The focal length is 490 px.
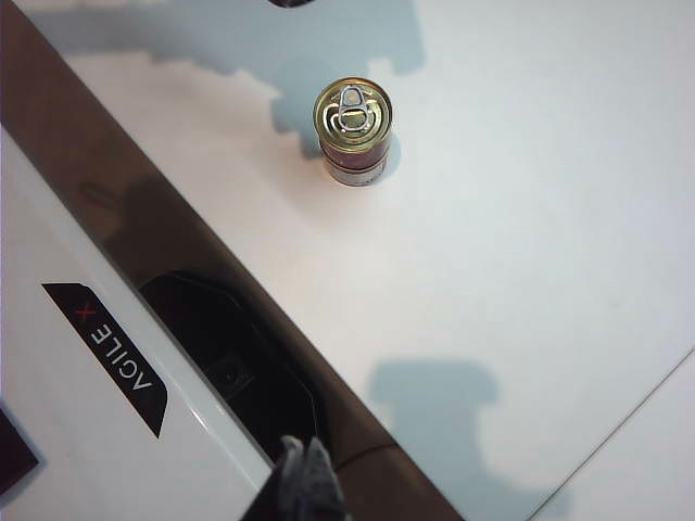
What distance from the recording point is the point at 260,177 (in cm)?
40.3

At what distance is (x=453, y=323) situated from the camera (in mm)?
382

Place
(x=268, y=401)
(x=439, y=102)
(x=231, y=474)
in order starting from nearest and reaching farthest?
(x=231, y=474) < (x=439, y=102) < (x=268, y=401)

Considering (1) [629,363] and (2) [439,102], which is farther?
(2) [439,102]

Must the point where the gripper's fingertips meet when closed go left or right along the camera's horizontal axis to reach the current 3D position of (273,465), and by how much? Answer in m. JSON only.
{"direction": "left", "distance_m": 0.052}

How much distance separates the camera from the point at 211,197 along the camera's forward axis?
15.76 inches

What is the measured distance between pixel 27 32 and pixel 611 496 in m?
0.606

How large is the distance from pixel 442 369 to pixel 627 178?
0.215m

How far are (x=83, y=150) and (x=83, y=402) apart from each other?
1042 mm

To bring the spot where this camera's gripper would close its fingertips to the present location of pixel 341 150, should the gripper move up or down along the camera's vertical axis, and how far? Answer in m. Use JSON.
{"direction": "up", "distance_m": 0.111}

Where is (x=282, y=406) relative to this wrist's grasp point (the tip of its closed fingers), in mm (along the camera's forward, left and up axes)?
(913, 136, -264)

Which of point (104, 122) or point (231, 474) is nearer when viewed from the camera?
point (231, 474)

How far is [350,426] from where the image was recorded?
1.096 meters

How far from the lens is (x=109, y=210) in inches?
47.30

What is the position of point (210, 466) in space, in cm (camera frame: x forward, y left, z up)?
(36.4, 10.5, -15.2)

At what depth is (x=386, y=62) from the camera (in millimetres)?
420

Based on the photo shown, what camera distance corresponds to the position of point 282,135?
409 mm

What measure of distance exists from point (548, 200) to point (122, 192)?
3.576 ft

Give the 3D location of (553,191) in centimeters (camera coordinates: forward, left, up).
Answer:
(39.9, -16.1, 5.4)

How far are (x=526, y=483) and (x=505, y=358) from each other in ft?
0.293

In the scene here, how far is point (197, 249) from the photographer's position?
1.181 m

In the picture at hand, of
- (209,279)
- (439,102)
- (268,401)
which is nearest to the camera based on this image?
(439,102)

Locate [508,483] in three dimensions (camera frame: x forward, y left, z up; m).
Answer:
(0.361, -0.113, -0.163)

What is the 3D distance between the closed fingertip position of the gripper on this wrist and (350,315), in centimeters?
28.7

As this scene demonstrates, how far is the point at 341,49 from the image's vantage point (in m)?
0.423

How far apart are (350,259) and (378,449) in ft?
2.665

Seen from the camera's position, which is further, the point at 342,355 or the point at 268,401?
the point at 268,401
